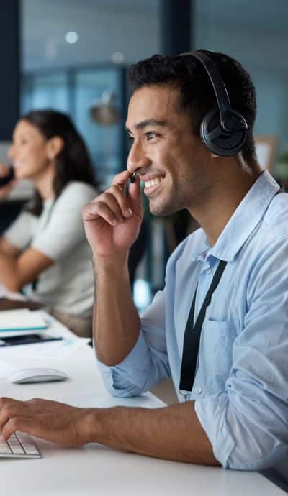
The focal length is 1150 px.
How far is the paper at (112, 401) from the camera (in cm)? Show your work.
Endpoints: (59, 400), (160, 400)
Actual size ≈ 16.3 cm
Apparent size = 160 - 59 = 101 px
Distance from the camera = focal length × actual size / apparent size = 1150 × 16.3 / 101 = 185.6 cm
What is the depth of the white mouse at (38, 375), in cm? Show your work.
Endpoints: (8, 378), (65, 374)
Actual size ≈ 9.5 cm
Apparent size = √((65 - 8)² + (378 - 374)²) = 57 px
Distance from the camera = focal length × actual size / apparent size = 1150 × 9.5 / 57 = 191.7 cm
